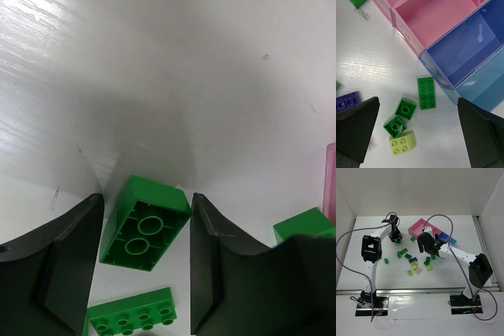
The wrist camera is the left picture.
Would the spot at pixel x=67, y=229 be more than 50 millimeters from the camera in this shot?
Yes.
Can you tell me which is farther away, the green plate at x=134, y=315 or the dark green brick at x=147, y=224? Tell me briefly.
the green plate
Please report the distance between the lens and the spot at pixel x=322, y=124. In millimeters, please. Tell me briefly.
That's 153 millimeters.
